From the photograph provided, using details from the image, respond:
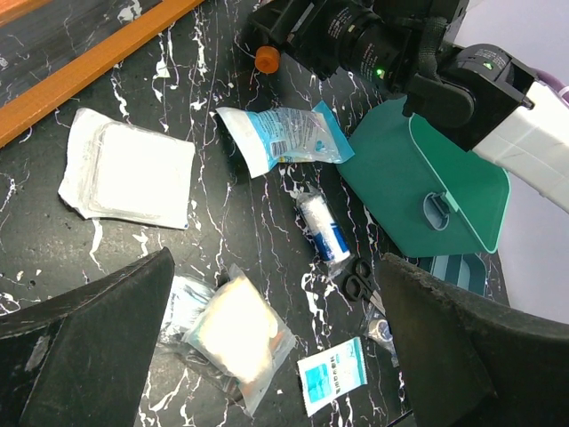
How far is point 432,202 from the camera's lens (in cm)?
41.2

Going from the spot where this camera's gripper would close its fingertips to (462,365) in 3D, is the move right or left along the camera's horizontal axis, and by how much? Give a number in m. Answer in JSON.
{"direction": "right", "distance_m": 0.045}

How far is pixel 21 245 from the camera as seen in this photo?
0.865 feet

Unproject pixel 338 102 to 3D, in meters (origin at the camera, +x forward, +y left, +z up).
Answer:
(0.512, -0.089, 0.166)

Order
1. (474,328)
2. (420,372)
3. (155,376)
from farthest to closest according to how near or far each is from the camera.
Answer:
(155,376) → (420,372) → (474,328)

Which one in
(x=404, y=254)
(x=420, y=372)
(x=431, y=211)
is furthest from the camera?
(x=404, y=254)

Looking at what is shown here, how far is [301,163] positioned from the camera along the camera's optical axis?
1.467 ft

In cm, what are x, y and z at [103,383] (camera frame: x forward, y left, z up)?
(9.1, 4.6, -4.5)

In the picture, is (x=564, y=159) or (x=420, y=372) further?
(x=564, y=159)

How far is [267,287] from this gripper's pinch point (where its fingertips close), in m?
0.24

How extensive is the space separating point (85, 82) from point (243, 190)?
179 mm

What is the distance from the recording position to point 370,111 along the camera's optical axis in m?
0.53

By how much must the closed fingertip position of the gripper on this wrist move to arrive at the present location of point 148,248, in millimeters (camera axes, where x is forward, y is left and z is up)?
(169, 117, -11)

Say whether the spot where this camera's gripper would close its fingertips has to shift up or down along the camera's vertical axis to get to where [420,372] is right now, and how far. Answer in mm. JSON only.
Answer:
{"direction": "down", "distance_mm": 28}

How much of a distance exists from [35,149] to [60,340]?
0.27 m

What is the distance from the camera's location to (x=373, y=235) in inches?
19.84

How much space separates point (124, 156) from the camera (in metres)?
0.30

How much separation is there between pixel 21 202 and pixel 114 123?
99mm

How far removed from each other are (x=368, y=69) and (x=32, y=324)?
12.61 inches

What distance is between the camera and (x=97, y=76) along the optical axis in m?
0.30

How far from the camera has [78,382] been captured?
80 mm

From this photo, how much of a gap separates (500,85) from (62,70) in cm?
34.7

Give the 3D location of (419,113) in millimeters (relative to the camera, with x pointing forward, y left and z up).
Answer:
(295, -120, 87)

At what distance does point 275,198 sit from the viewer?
0.41 meters

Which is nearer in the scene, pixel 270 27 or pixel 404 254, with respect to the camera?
pixel 270 27

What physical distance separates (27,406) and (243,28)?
1.490 ft
